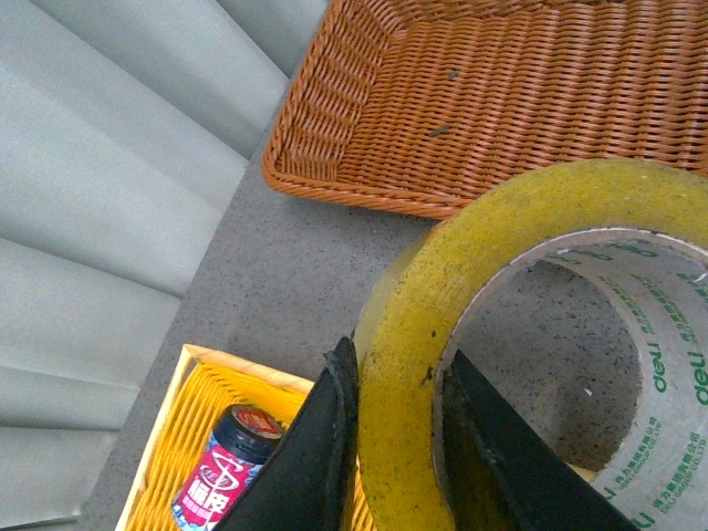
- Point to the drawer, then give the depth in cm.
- This photo doesn't show any drawer.
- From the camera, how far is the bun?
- I can't see the bun here.
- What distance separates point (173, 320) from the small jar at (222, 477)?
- About 21.5 cm
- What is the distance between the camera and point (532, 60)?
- About 32.5 cm
